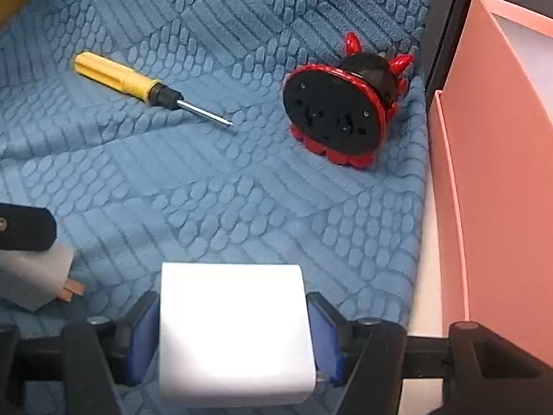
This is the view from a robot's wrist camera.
Looking at the white rounded plastic block at pixel [234, 325], how wide is it?
Options: 4.2 centimeters | 7.7 centimeters
4.2 centimeters

Which is farther from the spot the photo was taken from, the yellow-handled screwdriver at pixel [115, 75] or the white rounded plastic block at pixel [234, 325]?
Options: the yellow-handled screwdriver | the white rounded plastic block
the yellow-handled screwdriver

